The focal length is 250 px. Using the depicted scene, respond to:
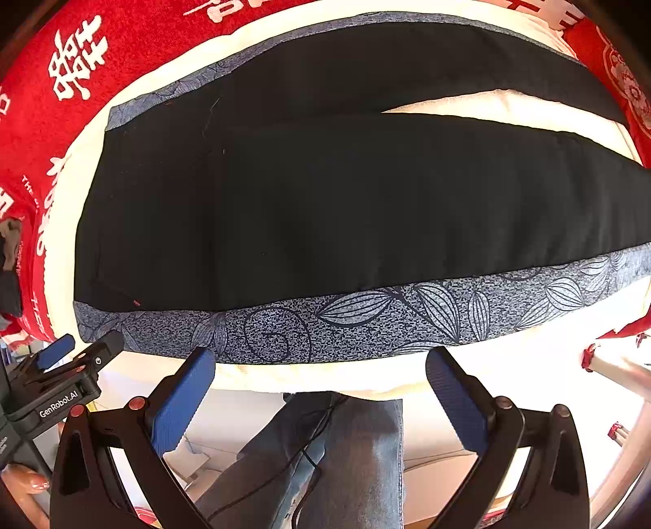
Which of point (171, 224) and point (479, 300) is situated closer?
point (479, 300)

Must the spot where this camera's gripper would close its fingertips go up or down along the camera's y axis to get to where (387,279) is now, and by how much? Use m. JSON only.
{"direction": "up", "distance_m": 0.036}

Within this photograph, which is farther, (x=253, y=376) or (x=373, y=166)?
(x=253, y=376)

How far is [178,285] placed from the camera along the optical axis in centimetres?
19.1

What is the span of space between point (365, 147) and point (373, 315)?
0.354 ft

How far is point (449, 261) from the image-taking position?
0.142m

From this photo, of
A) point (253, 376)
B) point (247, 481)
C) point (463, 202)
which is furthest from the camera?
point (247, 481)

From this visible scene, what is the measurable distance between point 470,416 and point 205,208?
21.5 cm

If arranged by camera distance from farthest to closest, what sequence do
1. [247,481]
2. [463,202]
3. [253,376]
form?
[247,481]
[253,376]
[463,202]

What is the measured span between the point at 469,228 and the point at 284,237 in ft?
0.396

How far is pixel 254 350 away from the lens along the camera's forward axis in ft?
0.583

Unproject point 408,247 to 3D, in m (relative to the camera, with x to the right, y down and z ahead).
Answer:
(0.054, -0.020, 0.146)

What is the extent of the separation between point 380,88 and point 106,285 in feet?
1.093

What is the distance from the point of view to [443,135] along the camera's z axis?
0.431ft

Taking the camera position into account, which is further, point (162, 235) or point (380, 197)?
point (162, 235)

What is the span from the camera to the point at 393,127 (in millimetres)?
137

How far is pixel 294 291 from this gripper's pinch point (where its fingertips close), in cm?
4.9

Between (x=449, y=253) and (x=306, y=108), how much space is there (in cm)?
15.4

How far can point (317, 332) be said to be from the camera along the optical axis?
0.165 metres

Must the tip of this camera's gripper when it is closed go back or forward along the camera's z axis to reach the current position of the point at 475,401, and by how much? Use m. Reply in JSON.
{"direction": "back", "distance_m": 0.066}

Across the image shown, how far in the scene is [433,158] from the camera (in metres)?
0.134

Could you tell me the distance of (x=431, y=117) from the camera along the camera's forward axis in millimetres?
133

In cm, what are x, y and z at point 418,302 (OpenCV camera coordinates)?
(6.2, 1.5, 15.0)

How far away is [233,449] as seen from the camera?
68.9cm

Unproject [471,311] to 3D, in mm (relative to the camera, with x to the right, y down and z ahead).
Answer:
(100, 21, 142)

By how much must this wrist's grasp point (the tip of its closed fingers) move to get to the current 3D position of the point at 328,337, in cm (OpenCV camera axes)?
(0.5, 0.2, 3.5)

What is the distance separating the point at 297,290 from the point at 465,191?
5.04 inches
